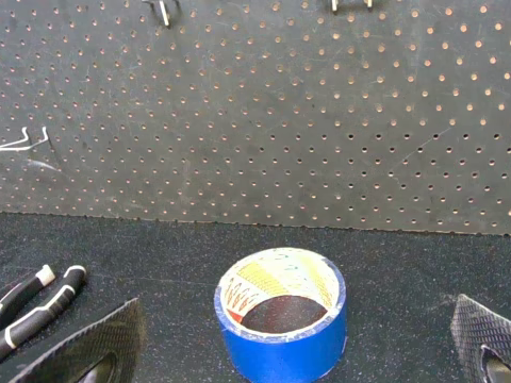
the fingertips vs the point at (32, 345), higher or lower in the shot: higher
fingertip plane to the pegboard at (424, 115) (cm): 23.6
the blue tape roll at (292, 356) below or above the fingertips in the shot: below
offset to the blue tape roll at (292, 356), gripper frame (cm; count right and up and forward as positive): [-0.5, -11.4, 6.7]
